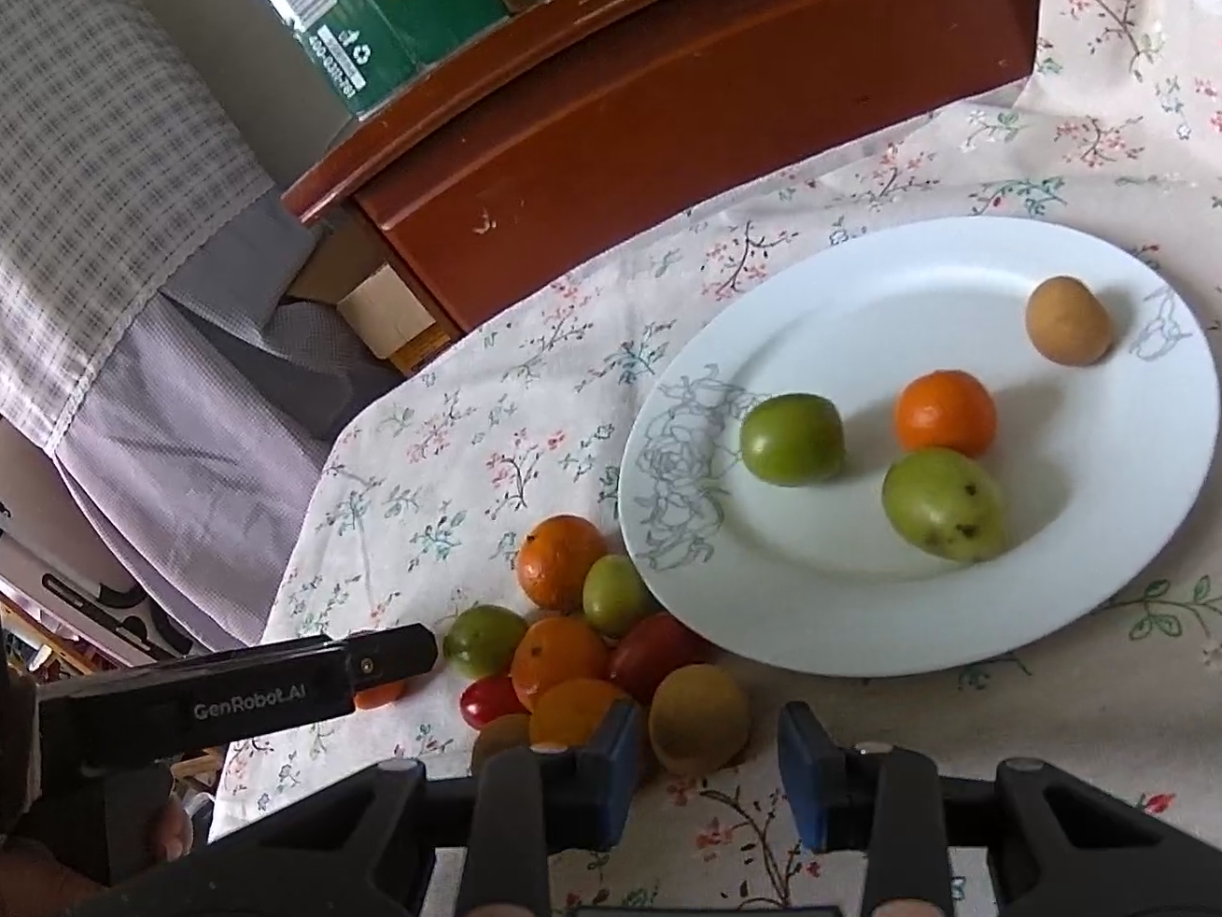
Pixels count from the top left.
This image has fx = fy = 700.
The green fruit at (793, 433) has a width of 3cm.
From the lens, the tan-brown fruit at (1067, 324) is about 18cm away.
